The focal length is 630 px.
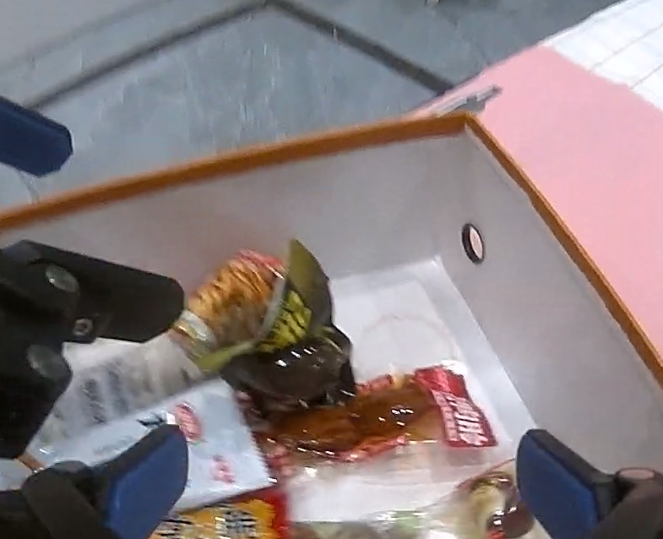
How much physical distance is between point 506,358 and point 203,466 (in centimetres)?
17.4

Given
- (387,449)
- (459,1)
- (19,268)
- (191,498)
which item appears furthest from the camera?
(459,1)

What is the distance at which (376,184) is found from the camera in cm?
33.3

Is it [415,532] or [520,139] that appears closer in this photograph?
[415,532]

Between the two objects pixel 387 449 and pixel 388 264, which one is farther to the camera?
pixel 388 264

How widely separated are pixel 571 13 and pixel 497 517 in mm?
1596

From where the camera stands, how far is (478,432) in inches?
11.88

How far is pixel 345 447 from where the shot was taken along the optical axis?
0.300m

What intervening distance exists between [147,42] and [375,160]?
4.020 feet

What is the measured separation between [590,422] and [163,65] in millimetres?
1243

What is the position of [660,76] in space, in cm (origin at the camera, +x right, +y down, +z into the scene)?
(34.1, -20.5, 58.2)

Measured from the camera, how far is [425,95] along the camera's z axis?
1231 mm

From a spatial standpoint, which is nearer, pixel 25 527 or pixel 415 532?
pixel 25 527

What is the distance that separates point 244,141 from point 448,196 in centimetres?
82.1

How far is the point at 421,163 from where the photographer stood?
331 mm

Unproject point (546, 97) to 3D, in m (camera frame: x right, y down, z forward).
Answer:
(0.191, -0.156, 0.537)

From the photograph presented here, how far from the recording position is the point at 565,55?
1.943ft

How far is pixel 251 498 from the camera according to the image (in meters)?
0.276

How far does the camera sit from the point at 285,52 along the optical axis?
4.343ft

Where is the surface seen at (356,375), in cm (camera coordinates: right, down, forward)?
(1.4, 5.8, 34.6)

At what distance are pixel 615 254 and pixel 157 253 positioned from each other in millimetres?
303

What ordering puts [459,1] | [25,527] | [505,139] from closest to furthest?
[25,527] → [505,139] → [459,1]

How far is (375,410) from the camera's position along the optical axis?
312 millimetres
